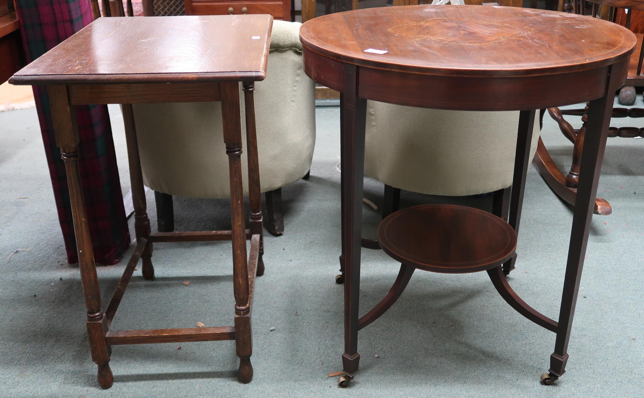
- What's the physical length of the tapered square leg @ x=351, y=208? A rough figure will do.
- 0.7 m
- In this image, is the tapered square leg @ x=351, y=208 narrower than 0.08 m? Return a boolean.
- true
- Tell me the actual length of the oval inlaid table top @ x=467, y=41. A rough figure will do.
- 0.7 m
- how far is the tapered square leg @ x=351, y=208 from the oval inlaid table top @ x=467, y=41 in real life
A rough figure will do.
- 0.4 m
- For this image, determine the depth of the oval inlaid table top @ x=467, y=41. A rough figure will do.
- 1.7 m
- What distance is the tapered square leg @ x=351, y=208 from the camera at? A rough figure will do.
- 1.8 m
